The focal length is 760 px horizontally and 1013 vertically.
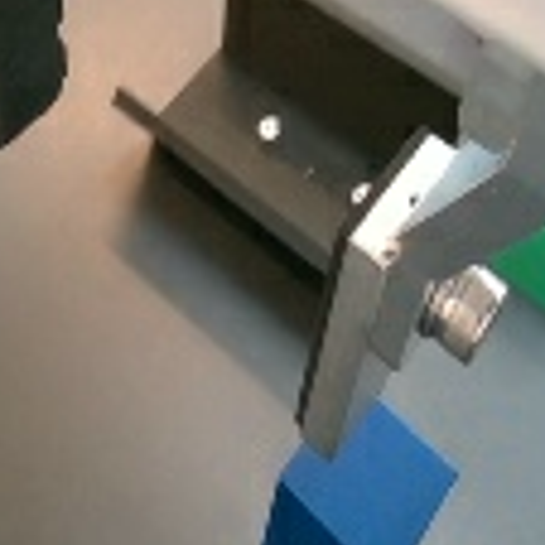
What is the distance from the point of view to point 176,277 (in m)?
0.328

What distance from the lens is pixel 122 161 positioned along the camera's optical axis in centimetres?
35.7

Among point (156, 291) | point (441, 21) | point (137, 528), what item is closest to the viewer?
point (137, 528)

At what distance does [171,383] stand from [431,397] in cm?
10.4

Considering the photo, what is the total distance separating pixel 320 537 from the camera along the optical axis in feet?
0.575

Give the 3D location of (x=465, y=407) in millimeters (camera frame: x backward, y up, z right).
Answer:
(-314, -41, 75)

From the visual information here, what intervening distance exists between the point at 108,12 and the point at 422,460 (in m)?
0.291

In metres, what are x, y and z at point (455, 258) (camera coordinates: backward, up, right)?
(-0.111, 0.001, 0.025)

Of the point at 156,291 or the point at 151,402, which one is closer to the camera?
the point at 151,402

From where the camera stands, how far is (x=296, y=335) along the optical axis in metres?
0.321

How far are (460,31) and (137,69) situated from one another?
169 millimetres

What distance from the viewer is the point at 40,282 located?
317 mm

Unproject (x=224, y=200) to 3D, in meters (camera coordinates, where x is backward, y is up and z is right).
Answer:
(-0.353, 0.025, -0.023)

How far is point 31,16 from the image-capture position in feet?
0.449

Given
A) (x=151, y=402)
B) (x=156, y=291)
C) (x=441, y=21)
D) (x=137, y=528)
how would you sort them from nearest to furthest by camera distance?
(x=137, y=528)
(x=151, y=402)
(x=156, y=291)
(x=441, y=21)

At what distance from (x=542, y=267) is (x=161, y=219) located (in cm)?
15.9

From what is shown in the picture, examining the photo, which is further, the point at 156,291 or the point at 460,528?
the point at 156,291

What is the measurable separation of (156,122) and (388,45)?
100 mm

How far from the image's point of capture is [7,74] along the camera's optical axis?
0.452ft

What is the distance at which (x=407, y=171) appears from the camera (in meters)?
0.124

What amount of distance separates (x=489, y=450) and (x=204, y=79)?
0.184 metres

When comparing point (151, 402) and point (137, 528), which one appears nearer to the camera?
point (137, 528)

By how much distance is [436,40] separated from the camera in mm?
422
